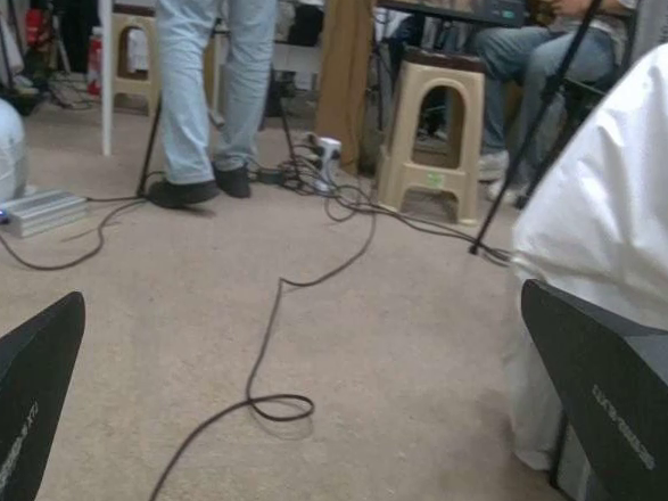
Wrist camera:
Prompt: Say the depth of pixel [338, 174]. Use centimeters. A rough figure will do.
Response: 264 cm or so.

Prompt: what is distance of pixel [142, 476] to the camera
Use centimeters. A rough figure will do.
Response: Roughly 73 cm from the viewpoint.

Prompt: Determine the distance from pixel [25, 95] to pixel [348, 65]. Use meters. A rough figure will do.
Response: Looks like 1.78 m.

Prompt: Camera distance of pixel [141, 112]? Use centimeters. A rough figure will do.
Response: 319 cm or so.

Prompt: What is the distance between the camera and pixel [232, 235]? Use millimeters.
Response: Pixel [232, 235] sits about 1704 mm away.

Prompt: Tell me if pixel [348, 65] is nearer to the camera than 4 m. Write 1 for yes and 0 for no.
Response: 1

